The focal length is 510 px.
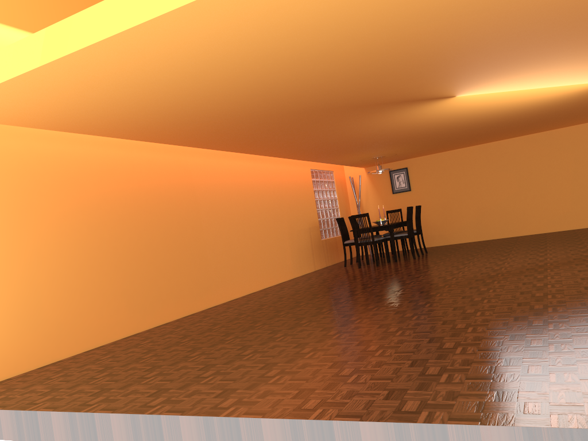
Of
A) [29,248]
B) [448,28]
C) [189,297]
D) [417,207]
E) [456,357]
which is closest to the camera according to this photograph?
[456,357]

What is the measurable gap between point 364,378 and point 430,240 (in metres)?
7.61

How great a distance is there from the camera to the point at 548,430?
5.19 feet

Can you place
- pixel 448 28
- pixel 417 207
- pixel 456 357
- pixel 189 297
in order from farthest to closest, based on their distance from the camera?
1. pixel 417 207
2. pixel 189 297
3. pixel 448 28
4. pixel 456 357

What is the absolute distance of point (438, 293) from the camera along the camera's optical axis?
14.2ft

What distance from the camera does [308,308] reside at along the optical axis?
15.2 ft

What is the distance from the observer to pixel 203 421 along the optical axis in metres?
2.18

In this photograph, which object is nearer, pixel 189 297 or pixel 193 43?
pixel 193 43

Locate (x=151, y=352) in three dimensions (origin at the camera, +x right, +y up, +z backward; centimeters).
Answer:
(-103, -96, -371)

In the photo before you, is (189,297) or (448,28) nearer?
(448,28)

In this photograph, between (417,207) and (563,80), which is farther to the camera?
(417,207)

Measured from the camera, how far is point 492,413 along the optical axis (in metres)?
1.75

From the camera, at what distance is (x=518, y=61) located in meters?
3.83

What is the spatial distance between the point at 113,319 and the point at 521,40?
388 centimetres

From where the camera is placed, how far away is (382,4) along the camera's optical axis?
94.8 inches

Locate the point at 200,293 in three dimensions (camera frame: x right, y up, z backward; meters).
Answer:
(-1.04, -0.80, -5.63)

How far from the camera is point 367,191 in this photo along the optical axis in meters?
10.1

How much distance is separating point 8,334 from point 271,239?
4.01 m

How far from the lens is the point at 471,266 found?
5822 mm

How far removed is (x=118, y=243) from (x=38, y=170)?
0.97m

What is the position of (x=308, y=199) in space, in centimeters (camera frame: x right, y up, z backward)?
(24, 35, -853)

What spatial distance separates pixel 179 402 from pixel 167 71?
5.79ft

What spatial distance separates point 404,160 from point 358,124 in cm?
460
